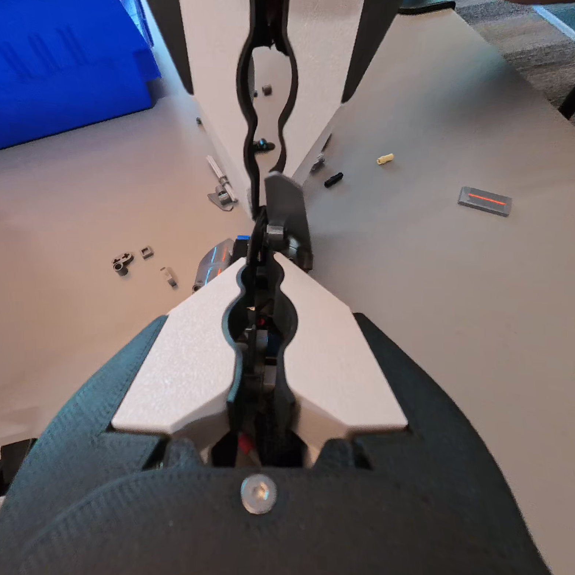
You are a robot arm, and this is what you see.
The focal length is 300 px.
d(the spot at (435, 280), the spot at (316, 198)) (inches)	4.0
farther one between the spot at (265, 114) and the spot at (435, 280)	spot at (265, 114)
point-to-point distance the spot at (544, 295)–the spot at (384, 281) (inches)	3.7
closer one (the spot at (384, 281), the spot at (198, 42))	spot at (198, 42)
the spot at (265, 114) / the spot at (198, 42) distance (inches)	7.4
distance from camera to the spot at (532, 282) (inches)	7.9
